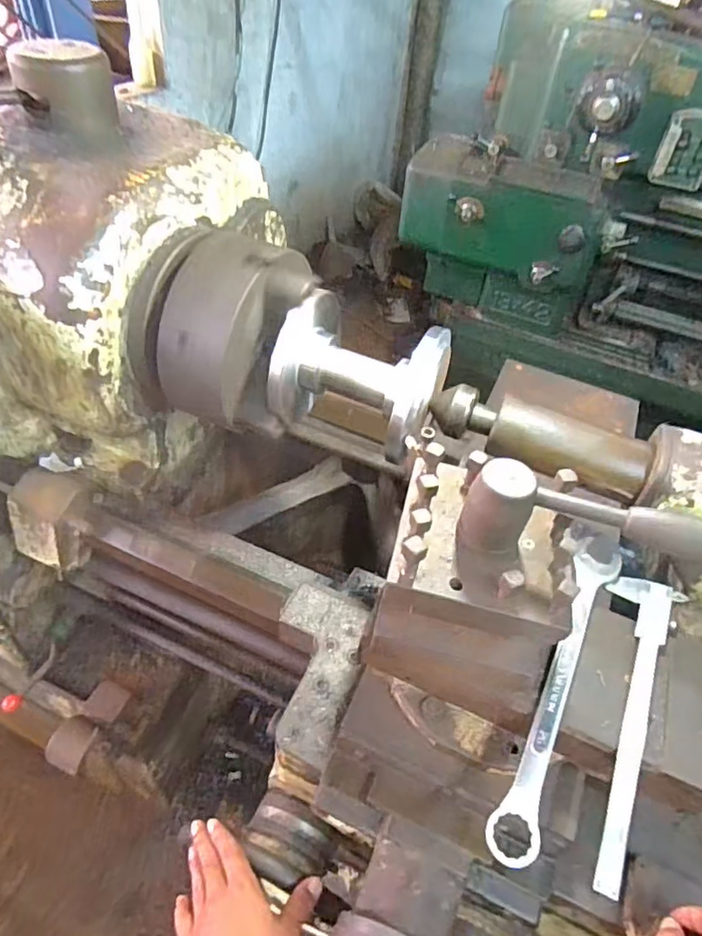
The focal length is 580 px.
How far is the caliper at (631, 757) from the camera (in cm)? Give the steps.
Edges: (659, 583), (593, 890)
Physical size parallel to the image plane ~ 26.8 cm
Size in the image = sqrt((659 - 593)**2 + (890 - 583)**2) = 314 px
Distance from the camera = focal length * physical size / size in the image = 580 * 26.8 / 314 = 49.5 cm
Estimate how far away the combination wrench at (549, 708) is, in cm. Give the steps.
Edges: (592, 543), (501, 864)
Physical size parallel to the image plane ~ 29.0 cm
Size in the image = sqrt((592 - 501)**2 + (864 - 543)**2) = 334 px
Distance from the camera = focal length * physical size / size in the image = 580 * 29.0 / 334 = 50.4 cm
